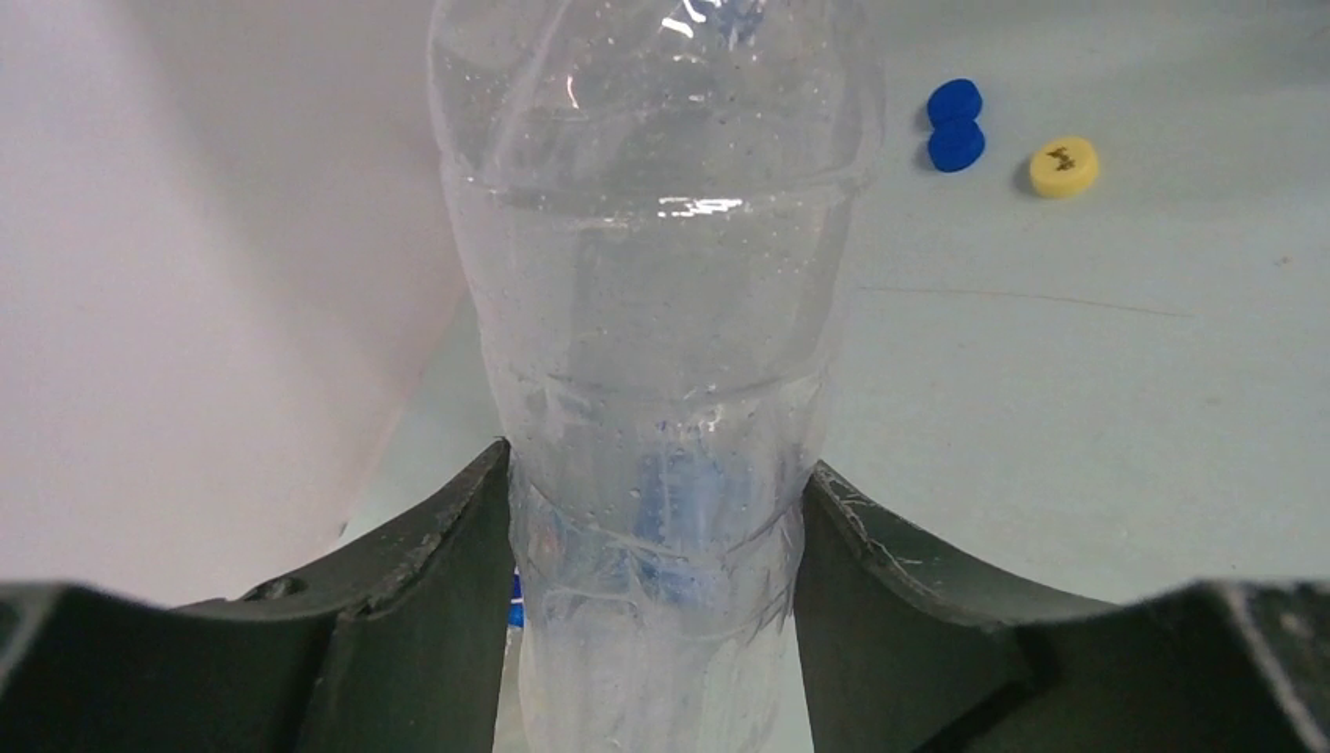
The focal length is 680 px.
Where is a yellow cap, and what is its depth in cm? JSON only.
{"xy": [1064, 163], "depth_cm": 33.8}
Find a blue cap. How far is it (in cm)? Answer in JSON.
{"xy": [957, 101], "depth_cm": 39.3}
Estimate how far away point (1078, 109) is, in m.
0.357
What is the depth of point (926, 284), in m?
0.372
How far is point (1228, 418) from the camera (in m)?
0.265
